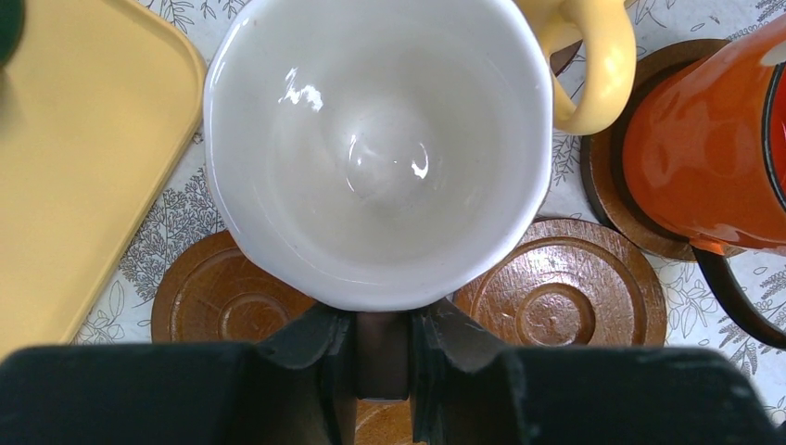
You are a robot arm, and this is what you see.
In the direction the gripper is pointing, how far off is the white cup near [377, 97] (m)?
approximately 0.015 metres
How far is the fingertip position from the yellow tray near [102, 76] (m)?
approximately 0.192 metres
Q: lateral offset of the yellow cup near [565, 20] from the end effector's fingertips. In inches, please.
right by 2.1 inches
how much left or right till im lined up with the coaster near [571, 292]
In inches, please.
right by 3.7 inches
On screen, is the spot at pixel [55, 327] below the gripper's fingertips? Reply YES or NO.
YES
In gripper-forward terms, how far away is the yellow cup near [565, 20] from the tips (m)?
approximately 0.042 metres
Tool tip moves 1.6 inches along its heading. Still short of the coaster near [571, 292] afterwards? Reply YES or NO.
NO
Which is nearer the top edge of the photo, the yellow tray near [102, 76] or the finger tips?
the yellow tray near [102, 76]
